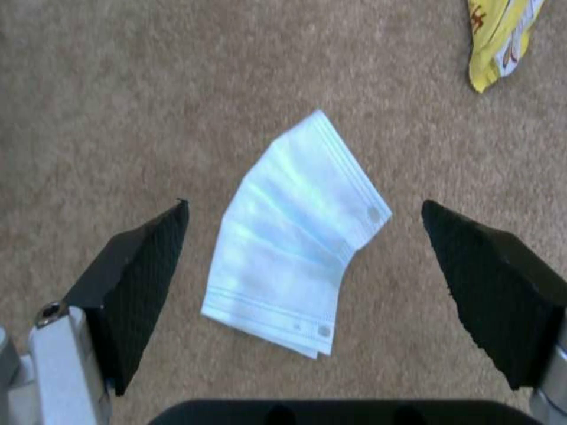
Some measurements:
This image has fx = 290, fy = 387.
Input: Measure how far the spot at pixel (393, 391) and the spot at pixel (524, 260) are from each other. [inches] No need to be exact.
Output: 5
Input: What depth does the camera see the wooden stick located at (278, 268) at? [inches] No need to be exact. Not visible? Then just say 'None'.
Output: None
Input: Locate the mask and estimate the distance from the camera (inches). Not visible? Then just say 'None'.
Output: (299, 236), 8 in
